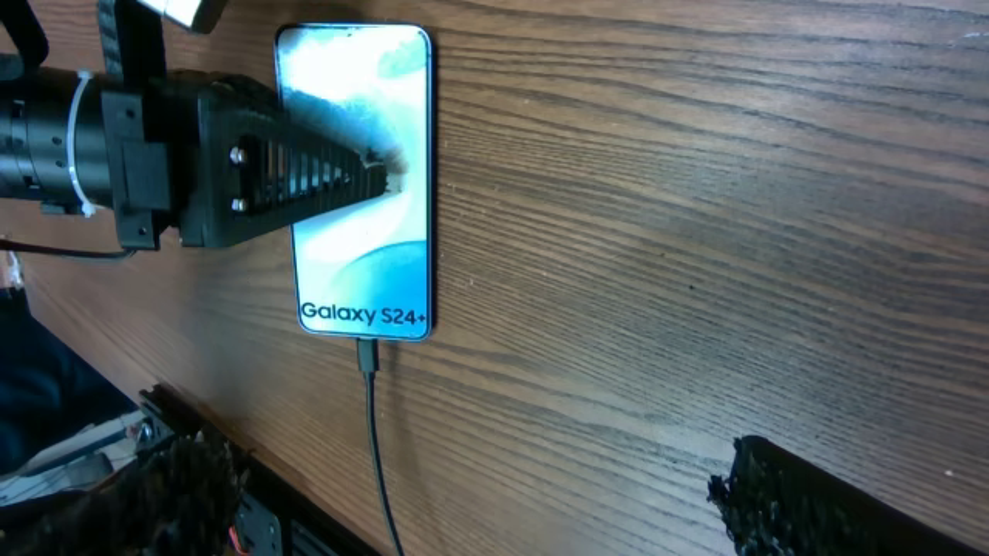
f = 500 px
If the gripper moves 29 cm in the direction it points, is it still short of the phone, or not?
a: No
b: Yes
=> a: No
Left of the end effector or right of it, where's the phone?
a: left
b: right
=> a: left
My hand camera: how far up or down to the phone from my aim?
a: 6.2 cm up
b: 6.2 cm down
=> a: 6.2 cm up
